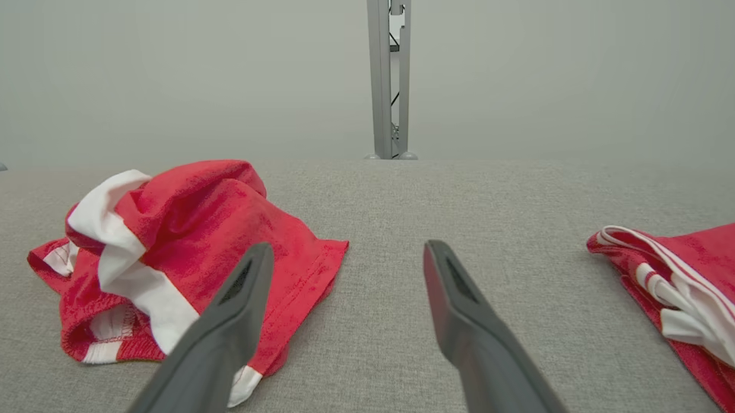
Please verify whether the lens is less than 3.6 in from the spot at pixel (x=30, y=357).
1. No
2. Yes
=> 1
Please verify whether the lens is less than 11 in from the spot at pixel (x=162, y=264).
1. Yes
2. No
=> 1
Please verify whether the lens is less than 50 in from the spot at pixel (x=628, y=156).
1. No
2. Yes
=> 2
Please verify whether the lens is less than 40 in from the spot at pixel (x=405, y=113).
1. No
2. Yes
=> 2
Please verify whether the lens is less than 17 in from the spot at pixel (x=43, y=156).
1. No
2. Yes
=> 1
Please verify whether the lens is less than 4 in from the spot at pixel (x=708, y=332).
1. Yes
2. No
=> 2
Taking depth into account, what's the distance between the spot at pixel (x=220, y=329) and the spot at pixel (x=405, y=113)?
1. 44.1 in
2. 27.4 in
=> 2
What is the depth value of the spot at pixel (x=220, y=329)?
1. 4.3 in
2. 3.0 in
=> 2
